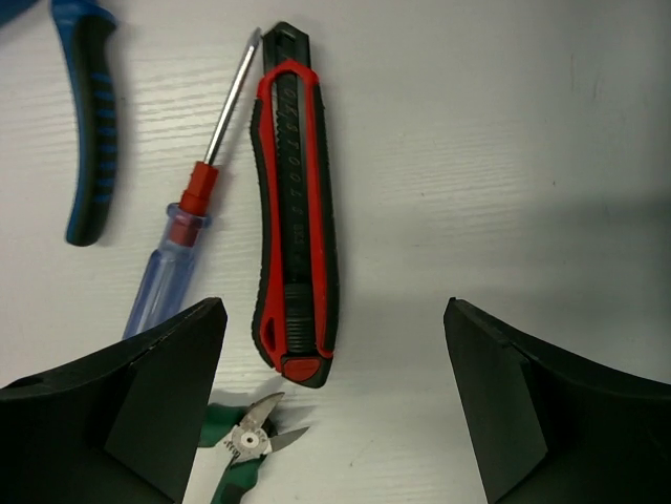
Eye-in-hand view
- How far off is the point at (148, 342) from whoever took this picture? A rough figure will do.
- 4 in
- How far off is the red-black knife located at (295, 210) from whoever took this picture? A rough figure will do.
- 7 in
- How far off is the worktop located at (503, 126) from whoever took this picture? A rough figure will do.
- 7 in
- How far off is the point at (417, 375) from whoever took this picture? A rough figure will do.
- 8 in
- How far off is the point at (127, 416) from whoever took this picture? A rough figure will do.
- 3 in
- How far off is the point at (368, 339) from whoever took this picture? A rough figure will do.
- 8 in
